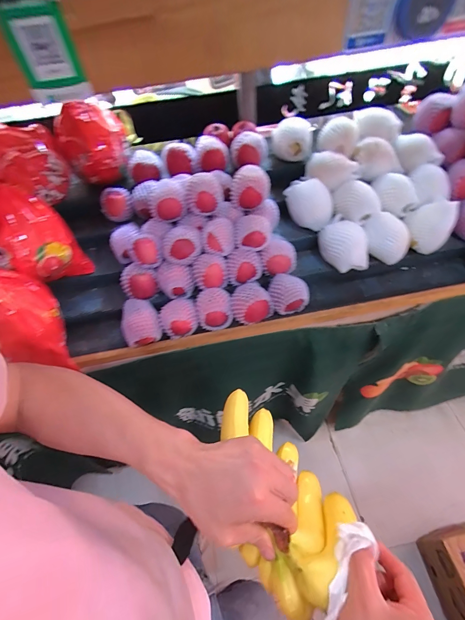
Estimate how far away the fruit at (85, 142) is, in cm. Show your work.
Edges: (90, 102), (90, 183)
True span: about 18.1 cm
Apparent span = 183 - 102 = 81 px
Focal length: about 300 px
Depth = focal length * true span / apparent span = 300 * 18.1 / 81 = 67.0 cm
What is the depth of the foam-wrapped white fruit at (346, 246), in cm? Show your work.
Edges: (342, 220), (342, 273)
True span: about 11.5 cm
Apparent span = 273 - 220 = 53 px
Depth = focal length * true span / apparent span = 300 * 11.5 / 53 = 65.1 cm
